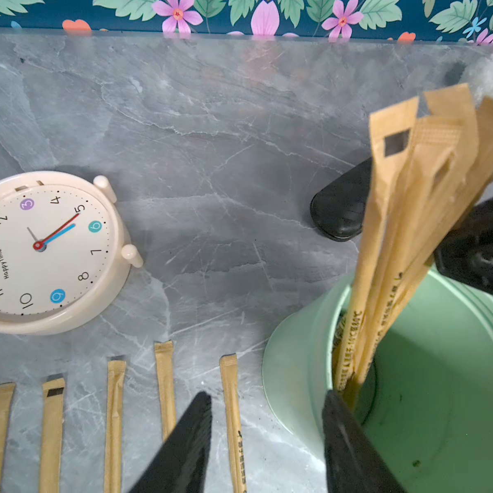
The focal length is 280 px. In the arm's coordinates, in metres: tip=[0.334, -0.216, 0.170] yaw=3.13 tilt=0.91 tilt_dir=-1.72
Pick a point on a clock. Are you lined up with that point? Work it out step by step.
Clock: pixel (34, 251)
Going straight down, the gripper lands at: (239, 391)
Error right in the image ~ -0.168 m
Error up in the image ~ 0.094 m
Image right, in the arm's axes = (cos(yaw), sin(yaw)) = (cos(3.13), sin(3.13)) = (-1.000, 0.012)
Image up, in the arm's axes = (-sin(yaw), cos(yaw)) = (-0.012, -1.000)
Move = error right * image right + error up * image up = -0.168 * (-1.000, 0.012) + 0.094 * (-0.012, -1.000) = (0.167, -0.096) m
Goal = tip + move = (0.334, -0.216) + (0.167, -0.096) = (0.501, -0.312) m
Distance to move = sqrt(0.167**2 + (-0.096)**2) = 0.193 m
Lined up (within 0.02 m)? 0.193 >= 0.02, so no
